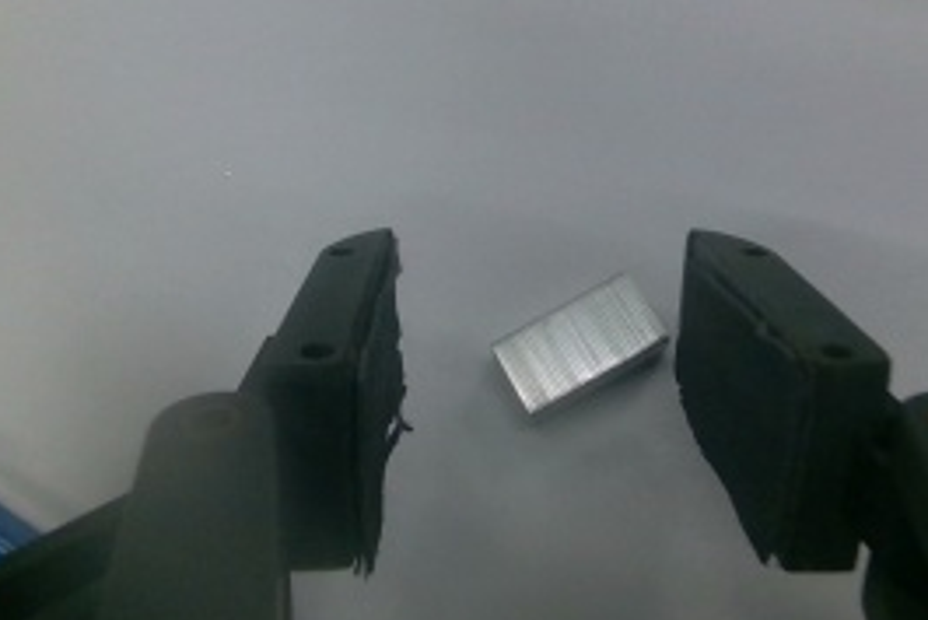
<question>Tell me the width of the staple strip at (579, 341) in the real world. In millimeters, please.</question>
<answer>12 mm</answer>
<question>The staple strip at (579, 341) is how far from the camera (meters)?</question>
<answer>0.113 m</answer>
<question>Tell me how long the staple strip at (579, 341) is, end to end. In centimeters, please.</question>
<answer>2.3 cm</answer>
